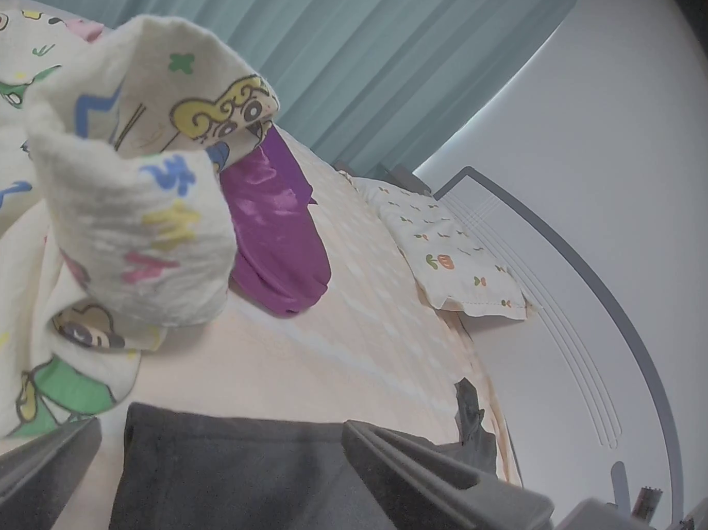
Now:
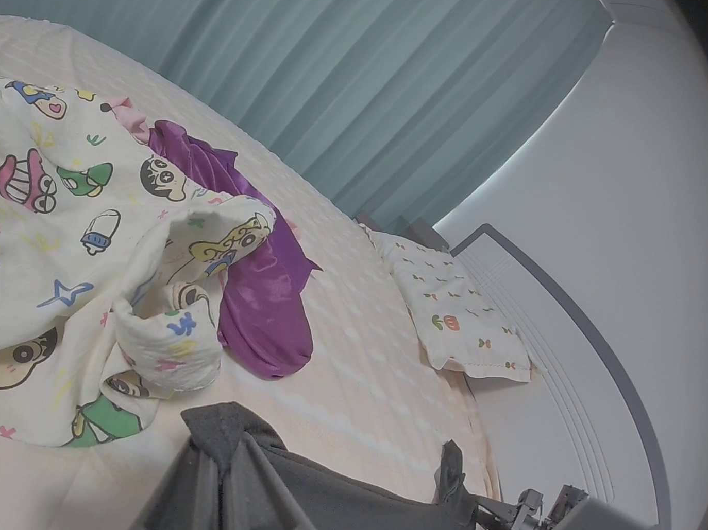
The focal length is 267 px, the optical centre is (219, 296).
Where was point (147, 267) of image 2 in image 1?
[100, 67]
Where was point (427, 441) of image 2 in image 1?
[442, 380]
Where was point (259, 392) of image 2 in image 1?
[274, 333]
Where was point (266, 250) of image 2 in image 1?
[261, 161]
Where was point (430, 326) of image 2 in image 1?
[425, 266]
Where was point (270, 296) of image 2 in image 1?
[275, 209]
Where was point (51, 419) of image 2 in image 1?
out of view
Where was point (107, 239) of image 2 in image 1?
hidden
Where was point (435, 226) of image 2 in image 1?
[415, 172]
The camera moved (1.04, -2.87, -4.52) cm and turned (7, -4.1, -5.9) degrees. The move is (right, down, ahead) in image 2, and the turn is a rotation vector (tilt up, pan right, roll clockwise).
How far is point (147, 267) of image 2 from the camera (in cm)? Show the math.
Same point in image 1: (100, 67)
Lens distortion: too large to triangulate
Depth ≈ 8.7 cm
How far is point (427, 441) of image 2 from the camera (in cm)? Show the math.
Same point in image 1: (442, 380)
Lens distortion: too large to triangulate
Depth ≈ 31.3 cm
